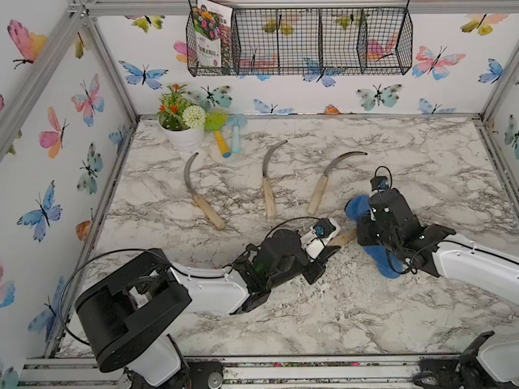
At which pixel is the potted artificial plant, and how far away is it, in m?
(181, 120), 1.025 m
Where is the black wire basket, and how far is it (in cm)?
(373, 31), 98.6 cm
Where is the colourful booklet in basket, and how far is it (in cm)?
(211, 21), 89.1 cm
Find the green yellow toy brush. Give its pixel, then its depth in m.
(215, 122), 1.197 m
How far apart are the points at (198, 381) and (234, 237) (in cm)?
32.6
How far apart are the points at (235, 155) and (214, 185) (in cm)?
12.1
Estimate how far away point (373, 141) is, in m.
1.166
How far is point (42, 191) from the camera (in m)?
0.852
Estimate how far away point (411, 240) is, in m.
0.664
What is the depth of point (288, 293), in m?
0.868
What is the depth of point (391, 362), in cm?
78.6
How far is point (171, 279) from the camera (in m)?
0.497
